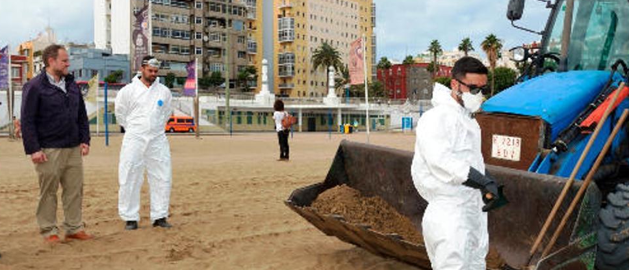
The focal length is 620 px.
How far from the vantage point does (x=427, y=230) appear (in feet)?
11.6

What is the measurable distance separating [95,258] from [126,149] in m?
1.61

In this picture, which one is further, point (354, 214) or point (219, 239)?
point (219, 239)

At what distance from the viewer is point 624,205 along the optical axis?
15.0 feet

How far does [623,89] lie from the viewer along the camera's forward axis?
16.8ft

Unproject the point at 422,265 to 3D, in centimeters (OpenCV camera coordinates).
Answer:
(83, 99, 472)

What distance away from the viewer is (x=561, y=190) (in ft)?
13.6

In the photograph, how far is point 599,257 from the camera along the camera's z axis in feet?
15.1

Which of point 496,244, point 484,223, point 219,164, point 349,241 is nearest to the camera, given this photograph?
point 484,223

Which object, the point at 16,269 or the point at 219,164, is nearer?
the point at 16,269

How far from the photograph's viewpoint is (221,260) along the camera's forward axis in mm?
5769

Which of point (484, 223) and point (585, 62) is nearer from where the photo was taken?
point (484, 223)

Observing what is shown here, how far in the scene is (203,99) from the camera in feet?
222

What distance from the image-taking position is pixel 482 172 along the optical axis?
12.1ft

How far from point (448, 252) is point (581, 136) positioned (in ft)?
7.12

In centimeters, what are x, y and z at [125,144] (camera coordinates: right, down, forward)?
(-215, 11, 708)

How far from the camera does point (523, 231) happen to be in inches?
181

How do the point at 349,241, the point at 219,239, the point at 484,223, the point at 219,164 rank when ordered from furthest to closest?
the point at 219,164, the point at 219,239, the point at 349,241, the point at 484,223

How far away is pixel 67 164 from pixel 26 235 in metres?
1.02

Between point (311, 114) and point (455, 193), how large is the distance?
248 ft

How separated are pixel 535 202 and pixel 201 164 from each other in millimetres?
13313

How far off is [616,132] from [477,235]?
7.09 ft

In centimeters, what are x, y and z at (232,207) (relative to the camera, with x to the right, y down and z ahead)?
(-117, 103, 891)
